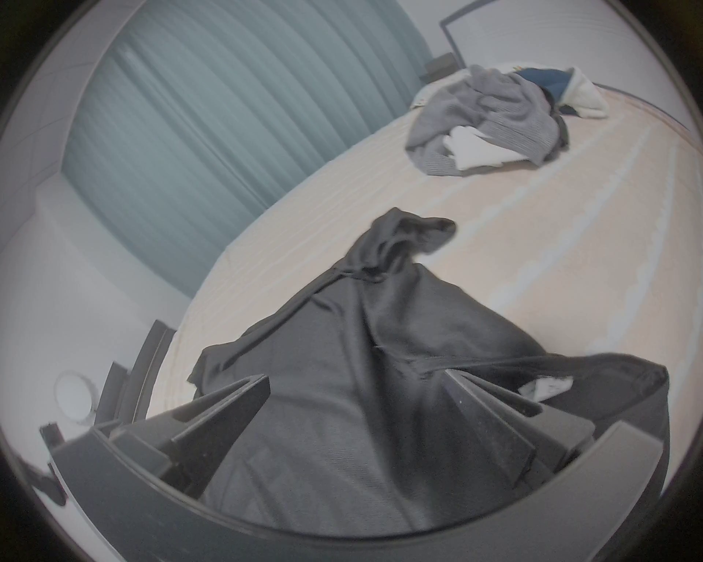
What is the depth value of pixel (350, 126)? I need it in millimeters. Just the number. 1090
What is the depth value of pixel (184, 276)? I need it in millimeters. Just the number. 1727
What is the depth value of pixel (334, 203)? I need it in millimeters. Just the number. 412
What is the depth value of pixel (451, 311)? I need it in millimeters. Just the number. 128
